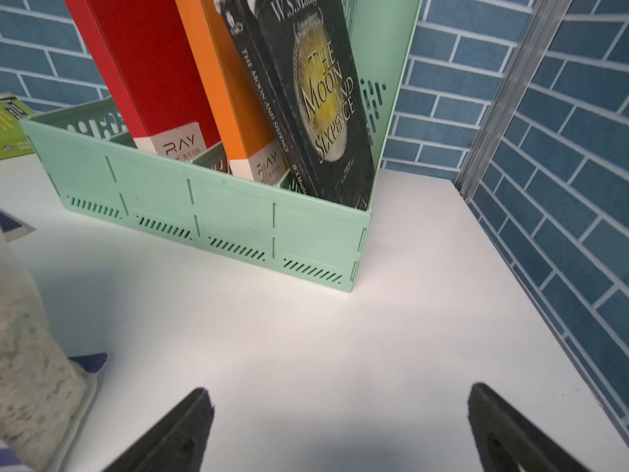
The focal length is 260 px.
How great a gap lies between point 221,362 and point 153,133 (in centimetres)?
19.6

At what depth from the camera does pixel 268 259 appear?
0.280 meters

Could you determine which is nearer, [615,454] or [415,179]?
[615,454]

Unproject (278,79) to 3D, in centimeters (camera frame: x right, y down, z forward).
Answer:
(-2.4, -10.2, 19.1)

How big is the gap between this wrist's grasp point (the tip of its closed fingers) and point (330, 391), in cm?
11.7

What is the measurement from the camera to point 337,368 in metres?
0.210

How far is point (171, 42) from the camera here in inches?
10.22

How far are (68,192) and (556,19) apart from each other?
0.666 m

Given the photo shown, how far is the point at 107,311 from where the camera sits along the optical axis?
0.230 metres

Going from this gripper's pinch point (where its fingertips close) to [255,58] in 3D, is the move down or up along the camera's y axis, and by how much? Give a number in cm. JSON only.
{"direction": "up", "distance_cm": 16.0}

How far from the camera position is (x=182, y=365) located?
201mm

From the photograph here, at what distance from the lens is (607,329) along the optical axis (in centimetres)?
25.6

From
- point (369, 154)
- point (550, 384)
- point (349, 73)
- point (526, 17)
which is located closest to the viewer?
point (550, 384)

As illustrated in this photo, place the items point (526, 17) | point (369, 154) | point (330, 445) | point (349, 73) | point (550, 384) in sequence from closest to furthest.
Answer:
point (330, 445), point (550, 384), point (349, 73), point (369, 154), point (526, 17)

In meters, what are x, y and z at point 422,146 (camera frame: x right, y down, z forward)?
(0.221, -0.169, 0.528)

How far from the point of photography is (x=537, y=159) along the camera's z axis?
0.389 metres

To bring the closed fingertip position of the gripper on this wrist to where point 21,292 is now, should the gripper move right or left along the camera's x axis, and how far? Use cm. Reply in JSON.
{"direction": "left", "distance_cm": 13.9}

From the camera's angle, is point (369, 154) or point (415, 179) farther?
point (415, 179)

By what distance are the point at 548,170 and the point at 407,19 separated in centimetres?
28.3

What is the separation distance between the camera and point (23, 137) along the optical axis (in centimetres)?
39.3

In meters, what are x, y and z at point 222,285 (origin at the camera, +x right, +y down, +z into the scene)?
(-0.088, 0.046, 0.264)

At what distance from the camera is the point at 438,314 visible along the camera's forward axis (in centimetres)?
26.4

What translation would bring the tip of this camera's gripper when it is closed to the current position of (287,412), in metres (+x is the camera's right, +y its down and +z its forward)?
(-0.026, 0.061, 0.090)

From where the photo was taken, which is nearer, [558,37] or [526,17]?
[558,37]

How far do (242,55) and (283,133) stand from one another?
0.052 metres

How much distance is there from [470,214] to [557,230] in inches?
4.67

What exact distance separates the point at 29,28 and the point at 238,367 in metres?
0.623
